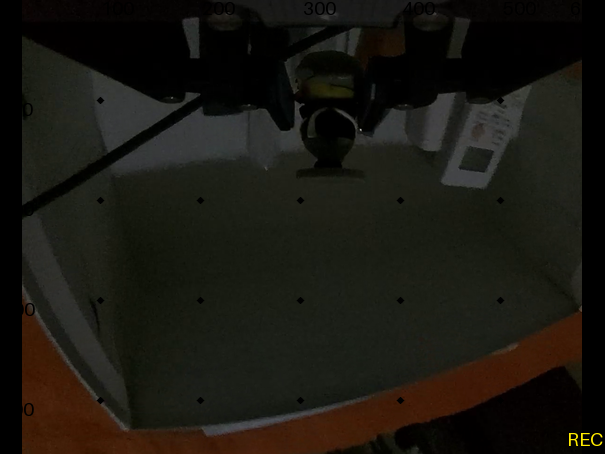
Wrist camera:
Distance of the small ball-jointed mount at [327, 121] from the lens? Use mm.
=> 113 mm
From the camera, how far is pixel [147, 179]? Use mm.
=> 227 mm
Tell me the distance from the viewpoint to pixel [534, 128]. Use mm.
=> 241 mm
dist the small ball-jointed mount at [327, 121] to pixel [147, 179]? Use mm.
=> 163 mm
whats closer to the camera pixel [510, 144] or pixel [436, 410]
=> pixel [510, 144]
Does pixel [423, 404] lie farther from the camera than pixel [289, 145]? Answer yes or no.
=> yes
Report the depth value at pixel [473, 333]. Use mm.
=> 204 mm
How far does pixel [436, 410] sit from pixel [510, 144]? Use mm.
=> 646 mm
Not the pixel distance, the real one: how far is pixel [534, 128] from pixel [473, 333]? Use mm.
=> 177 mm
